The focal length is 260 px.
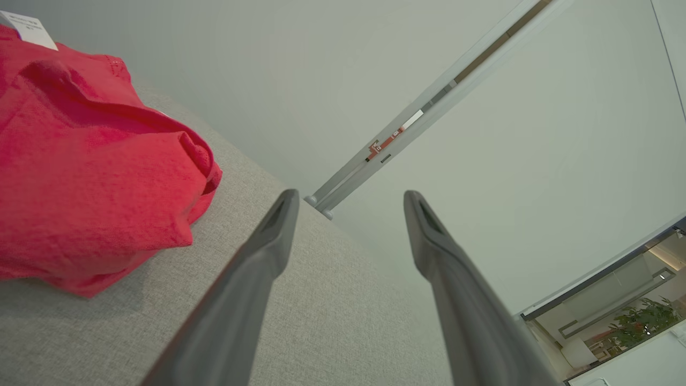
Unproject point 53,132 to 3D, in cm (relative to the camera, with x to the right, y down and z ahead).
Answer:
(-16.6, -3.0, 14.2)

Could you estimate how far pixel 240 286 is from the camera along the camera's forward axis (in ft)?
0.217

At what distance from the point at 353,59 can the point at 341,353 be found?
616mm

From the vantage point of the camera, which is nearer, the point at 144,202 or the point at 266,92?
the point at 144,202

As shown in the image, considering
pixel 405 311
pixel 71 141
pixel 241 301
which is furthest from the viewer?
pixel 405 311

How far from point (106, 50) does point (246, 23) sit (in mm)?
359

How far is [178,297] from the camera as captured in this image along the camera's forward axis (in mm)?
209

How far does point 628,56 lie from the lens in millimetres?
645

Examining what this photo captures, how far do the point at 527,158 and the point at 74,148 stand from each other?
3.122 ft

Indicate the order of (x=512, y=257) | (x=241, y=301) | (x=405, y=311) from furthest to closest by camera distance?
(x=512, y=257) > (x=405, y=311) > (x=241, y=301)

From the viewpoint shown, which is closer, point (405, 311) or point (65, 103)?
point (65, 103)

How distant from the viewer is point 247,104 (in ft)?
2.267

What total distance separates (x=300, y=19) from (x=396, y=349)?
2.257 ft

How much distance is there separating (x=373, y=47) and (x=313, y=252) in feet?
1.695

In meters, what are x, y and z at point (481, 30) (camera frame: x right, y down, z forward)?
(0.339, -0.377, 0.625)

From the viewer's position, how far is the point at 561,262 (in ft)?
3.201

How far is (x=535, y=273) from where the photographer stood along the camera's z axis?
1.000m

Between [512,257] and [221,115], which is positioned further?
[512,257]

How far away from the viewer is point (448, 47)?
0.641 metres

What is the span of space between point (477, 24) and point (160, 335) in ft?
2.636

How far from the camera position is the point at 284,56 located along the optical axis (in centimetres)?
63.9

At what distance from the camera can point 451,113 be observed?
0.711 meters

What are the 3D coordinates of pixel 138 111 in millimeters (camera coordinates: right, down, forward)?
(-132, -47, 166)
